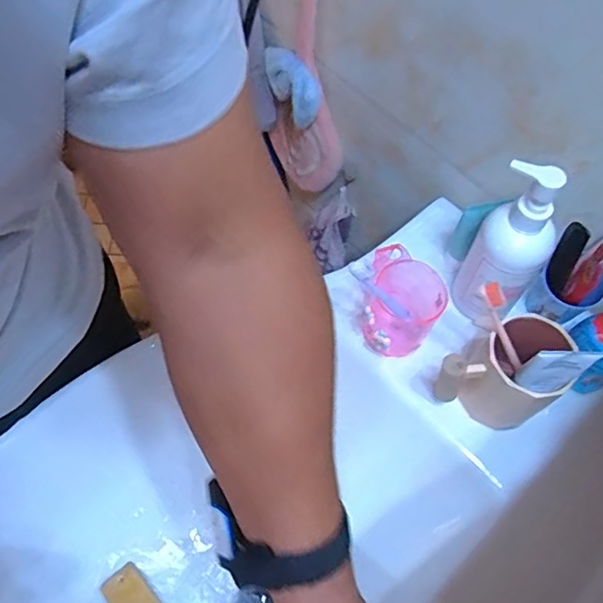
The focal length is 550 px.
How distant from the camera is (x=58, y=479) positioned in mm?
567

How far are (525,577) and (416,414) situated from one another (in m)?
0.210

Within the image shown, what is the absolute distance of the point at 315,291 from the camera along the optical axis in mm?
297

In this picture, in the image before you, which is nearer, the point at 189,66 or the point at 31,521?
the point at 189,66

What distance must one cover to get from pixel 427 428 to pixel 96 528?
36.4cm

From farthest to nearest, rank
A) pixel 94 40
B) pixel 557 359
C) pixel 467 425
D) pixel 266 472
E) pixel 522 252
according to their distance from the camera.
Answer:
1. pixel 467 425
2. pixel 522 252
3. pixel 557 359
4. pixel 266 472
5. pixel 94 40

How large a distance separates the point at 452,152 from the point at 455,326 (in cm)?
20.6

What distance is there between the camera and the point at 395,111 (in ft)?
2.262

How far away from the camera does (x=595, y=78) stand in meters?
0.484

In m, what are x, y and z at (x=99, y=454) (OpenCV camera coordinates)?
(-0.214, 0.162, 0.584)

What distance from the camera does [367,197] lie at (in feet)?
2.714

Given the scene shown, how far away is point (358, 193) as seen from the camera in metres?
0.840

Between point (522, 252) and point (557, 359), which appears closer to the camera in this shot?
point (557, 359)

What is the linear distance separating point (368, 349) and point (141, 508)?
0.303m

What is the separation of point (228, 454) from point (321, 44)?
0.573m

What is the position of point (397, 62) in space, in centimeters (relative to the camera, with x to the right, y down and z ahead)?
(11.1, -27.7, 64.0)

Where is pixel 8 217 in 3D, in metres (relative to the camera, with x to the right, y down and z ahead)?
(-0.158, -0.045, 0.298)

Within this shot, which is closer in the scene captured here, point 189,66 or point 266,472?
point 189,66

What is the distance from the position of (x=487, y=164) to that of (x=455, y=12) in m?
0.159

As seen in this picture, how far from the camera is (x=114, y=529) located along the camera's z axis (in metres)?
0.592

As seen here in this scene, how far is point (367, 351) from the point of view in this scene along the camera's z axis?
59.9 centimetres

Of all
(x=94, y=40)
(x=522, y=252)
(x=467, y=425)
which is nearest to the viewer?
(x=94, y=40)

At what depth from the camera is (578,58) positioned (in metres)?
0.485
